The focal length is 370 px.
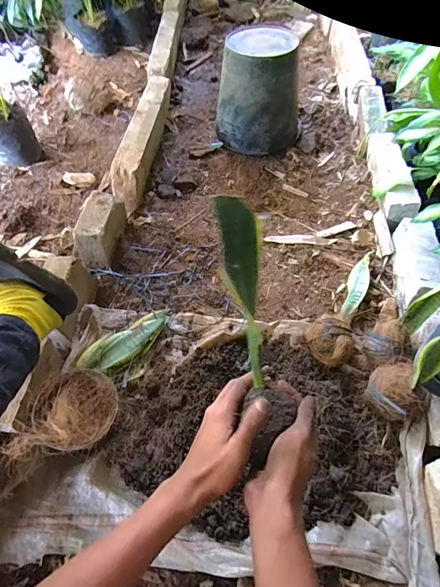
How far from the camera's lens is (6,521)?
619 mm

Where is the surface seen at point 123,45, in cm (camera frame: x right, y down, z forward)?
(-48.1, -124.0, 182.5)

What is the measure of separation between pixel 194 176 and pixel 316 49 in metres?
1.11

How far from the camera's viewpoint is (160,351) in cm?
86.8

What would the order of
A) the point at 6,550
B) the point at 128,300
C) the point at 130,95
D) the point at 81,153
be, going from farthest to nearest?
the point at 130,95 > the point at 81,153 > the point at 128,300 > the point at 6,550

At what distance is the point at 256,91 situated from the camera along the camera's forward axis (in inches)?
46.62

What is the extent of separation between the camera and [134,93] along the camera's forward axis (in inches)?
64.34

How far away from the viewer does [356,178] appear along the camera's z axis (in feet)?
4.17

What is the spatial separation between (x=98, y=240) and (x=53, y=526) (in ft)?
1.99

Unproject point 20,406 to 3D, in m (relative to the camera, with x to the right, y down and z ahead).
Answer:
(-0.357, 0.203, 0.655)

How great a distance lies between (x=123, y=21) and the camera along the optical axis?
1770 millimetres

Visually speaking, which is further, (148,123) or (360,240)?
(148,123)

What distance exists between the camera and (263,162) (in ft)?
4.38

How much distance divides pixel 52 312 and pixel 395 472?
741 millimetres

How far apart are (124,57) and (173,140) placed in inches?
30.45

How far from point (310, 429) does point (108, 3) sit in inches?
82.05

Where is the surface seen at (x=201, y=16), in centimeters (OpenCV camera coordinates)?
(-9.8, -148.4, 195.5)

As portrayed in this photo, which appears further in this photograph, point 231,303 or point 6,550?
point 231,303

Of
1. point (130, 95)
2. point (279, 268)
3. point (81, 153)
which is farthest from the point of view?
point (130, 95)

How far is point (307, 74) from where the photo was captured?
1696mm

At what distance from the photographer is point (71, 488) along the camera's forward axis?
0.66 m

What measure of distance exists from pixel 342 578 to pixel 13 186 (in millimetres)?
1365

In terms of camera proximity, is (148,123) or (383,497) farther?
(148,123)
